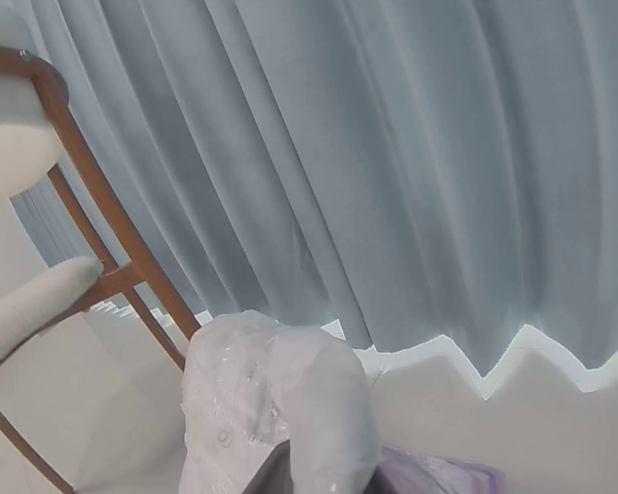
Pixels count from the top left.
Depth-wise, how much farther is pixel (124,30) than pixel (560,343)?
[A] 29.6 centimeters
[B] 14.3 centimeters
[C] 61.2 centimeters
[B] 14.3 centimeters
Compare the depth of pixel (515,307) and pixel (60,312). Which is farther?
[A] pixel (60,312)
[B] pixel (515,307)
[B] pixel (515,307)
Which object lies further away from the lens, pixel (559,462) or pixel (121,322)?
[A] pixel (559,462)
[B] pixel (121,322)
[B] pixel (121,322)
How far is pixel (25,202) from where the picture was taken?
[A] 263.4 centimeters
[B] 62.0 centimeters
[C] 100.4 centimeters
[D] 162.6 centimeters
[D] 162.6 centimeters
